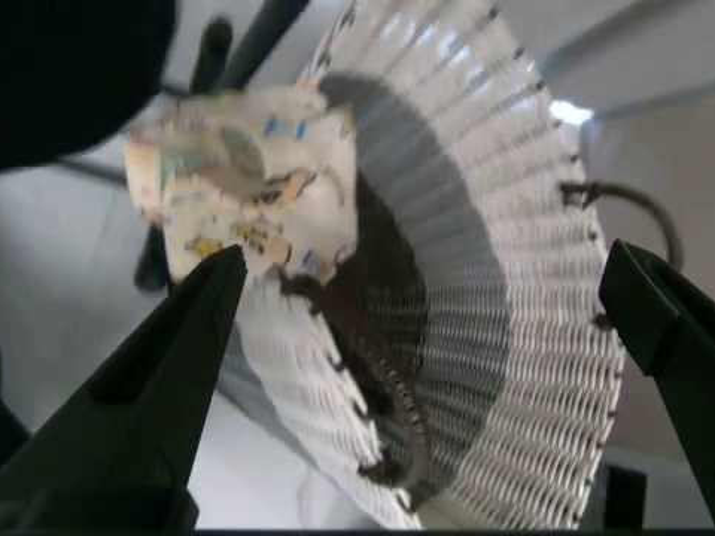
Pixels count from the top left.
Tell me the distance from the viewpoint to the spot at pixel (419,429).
Around 24.4 cm.

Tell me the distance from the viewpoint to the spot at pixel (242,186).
Around 25.7 cm.

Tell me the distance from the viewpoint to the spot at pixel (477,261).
Around 59.2 cm.

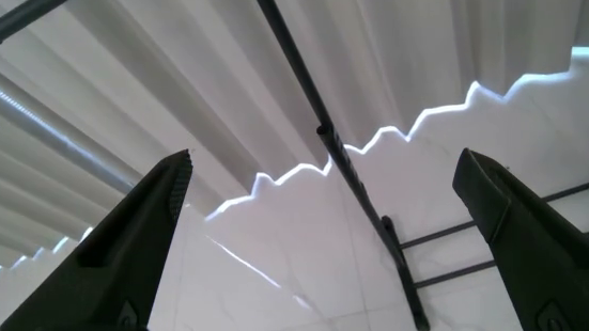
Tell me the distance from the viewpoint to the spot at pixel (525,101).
Around 123.6 cm.

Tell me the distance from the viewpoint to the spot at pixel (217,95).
Around 109.6 cm.

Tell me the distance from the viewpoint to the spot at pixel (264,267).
Around 131.5 cm.

